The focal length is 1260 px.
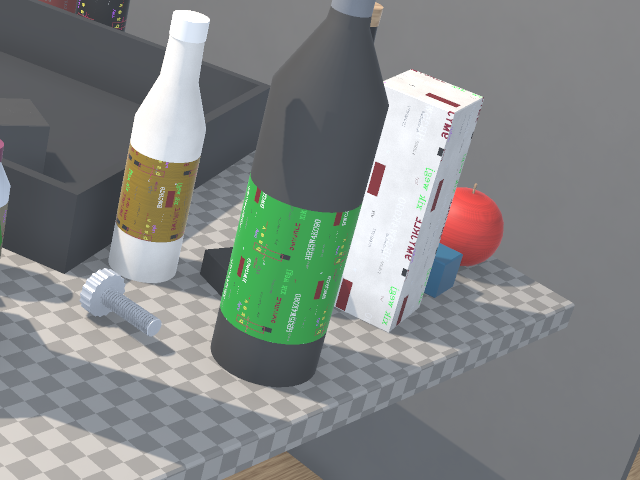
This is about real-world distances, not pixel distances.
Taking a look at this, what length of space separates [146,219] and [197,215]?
17.0cm

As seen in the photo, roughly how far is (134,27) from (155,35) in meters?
0.052

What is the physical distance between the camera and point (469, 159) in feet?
5.489

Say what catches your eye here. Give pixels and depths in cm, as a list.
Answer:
- box [407,197]: 106.1 cm

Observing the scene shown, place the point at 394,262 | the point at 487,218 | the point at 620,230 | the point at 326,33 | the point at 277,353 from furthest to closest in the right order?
the point at 620,230, the point at 487,218, the point at 394,262, the point at 277,353, the point at 326,33

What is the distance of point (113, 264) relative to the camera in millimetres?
1093

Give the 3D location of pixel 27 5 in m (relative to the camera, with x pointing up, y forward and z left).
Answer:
(0.269, 1.453, 0.336)

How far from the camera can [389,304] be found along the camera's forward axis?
110.0cm

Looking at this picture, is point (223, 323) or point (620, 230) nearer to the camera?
point (223, 323)

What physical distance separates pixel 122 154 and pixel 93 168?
5.4 cm

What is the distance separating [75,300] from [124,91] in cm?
46.4

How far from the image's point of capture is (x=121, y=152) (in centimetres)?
131.2

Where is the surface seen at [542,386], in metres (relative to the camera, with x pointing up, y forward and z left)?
(-0.192, 1.661, -0.292)

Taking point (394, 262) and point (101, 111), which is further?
point (101, 111)

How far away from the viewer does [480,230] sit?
1222mm

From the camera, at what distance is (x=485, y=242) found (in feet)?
4.026

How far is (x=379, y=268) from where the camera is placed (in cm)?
109.4

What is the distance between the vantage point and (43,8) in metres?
1.447
